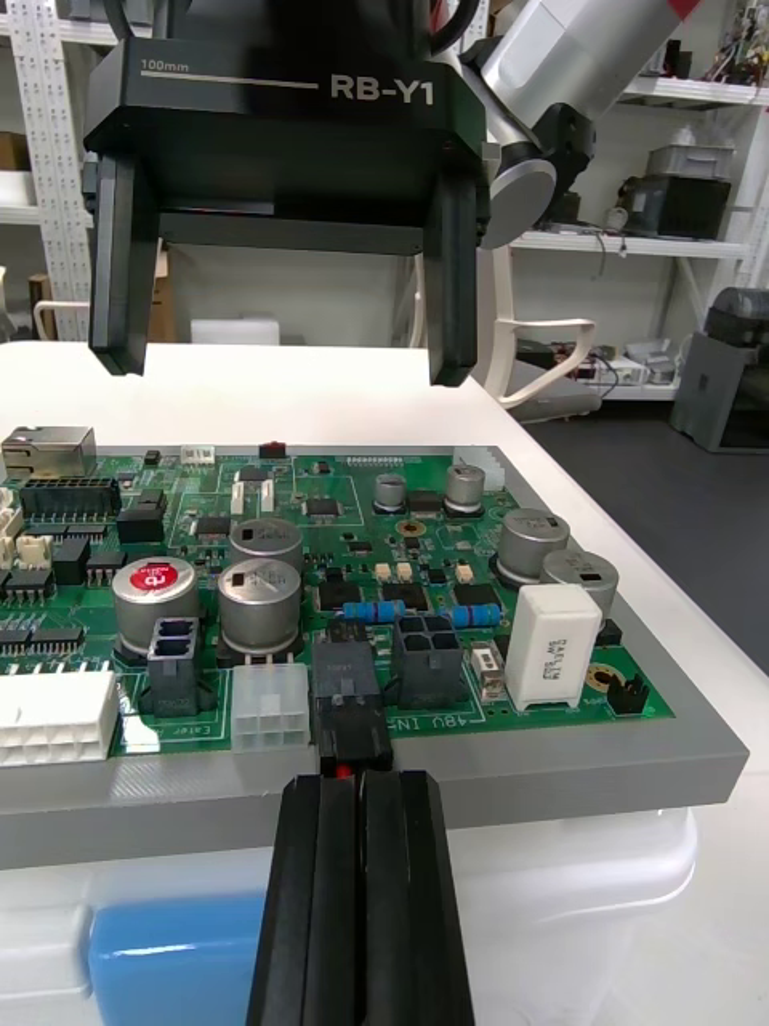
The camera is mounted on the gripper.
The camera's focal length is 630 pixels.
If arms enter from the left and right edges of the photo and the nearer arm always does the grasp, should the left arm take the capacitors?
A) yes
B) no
A)
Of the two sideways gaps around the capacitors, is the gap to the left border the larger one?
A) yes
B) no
B)
